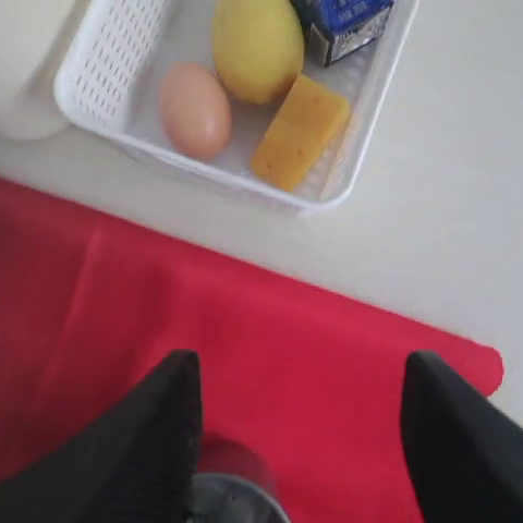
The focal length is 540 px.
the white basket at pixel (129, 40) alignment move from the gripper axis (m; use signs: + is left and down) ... [+0.093, -0.073]
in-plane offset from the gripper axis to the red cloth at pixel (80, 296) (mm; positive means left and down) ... [+127, +67]
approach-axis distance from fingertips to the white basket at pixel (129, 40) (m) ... 0.220
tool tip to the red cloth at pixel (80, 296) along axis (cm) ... 18.5
